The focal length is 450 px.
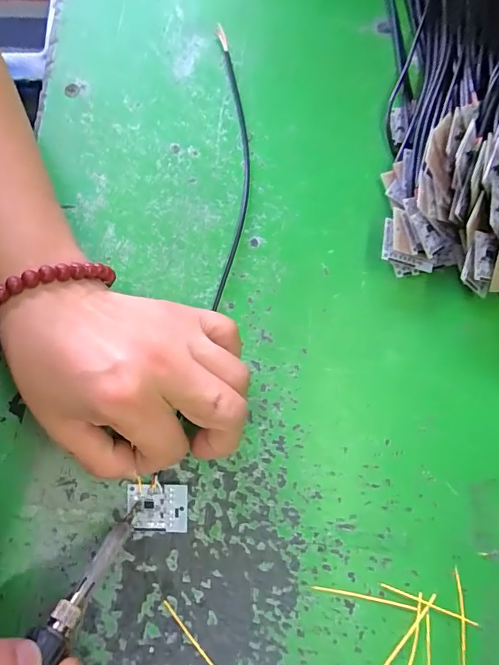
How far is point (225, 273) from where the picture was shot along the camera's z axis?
0.878 feet

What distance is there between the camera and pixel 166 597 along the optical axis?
0.228 metres

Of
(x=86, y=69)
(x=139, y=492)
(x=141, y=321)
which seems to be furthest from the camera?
(x=86, y=69)

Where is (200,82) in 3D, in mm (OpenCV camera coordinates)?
(-32, -157, 297)

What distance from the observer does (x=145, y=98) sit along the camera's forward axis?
29.0 centimetres

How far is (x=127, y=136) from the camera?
0.936 feet

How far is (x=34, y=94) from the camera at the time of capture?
0.954 ft

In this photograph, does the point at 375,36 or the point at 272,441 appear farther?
the point at 375,36

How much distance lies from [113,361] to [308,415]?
0.377 feet

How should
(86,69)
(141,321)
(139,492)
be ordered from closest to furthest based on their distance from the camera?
(141,321) → (139,492) → (86,69)

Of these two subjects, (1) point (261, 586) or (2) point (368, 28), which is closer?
(1) point (261, 586)

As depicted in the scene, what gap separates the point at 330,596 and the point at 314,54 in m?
0.322

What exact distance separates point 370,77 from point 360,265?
12.2cm

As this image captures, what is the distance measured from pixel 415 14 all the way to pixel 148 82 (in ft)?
0.564

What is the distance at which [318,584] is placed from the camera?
0.234 metres

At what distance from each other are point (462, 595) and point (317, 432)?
110mm

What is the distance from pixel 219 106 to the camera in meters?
0.293

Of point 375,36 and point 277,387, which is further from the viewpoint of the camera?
point 375,36

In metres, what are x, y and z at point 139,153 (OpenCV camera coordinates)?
(-0.069, -0.110, 0.282)

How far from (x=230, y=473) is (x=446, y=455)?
118 mm

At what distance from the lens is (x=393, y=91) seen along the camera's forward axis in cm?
29.8

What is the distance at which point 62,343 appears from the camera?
196mm

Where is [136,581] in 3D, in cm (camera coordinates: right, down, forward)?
(-6.0, 13.3, 22.9)
